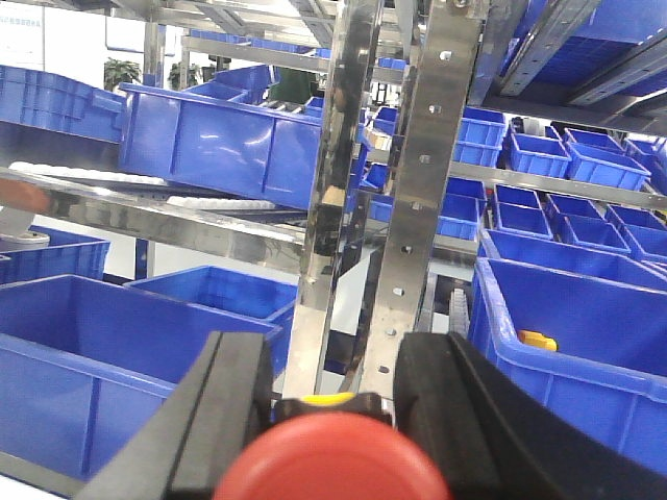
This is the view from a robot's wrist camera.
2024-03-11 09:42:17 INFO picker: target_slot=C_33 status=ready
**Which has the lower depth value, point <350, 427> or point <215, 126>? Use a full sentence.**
Of point <350, 427> and point <215, 126>, the shallower in depth is point <350, 427>.

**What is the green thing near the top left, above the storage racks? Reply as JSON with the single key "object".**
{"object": "leafy plant"}

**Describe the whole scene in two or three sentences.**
Many blue plastic bins sit on metal racks at several heights, with shiny upright posts in the middle. Two dark gripper fingers reach in from the bottom, with a rounded red object between them in the foreground. The background is bright white, with some green leaves visible near the top left.

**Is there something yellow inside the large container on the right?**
Yes, there is a small yellow item in it.

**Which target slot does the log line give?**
Slot C_33

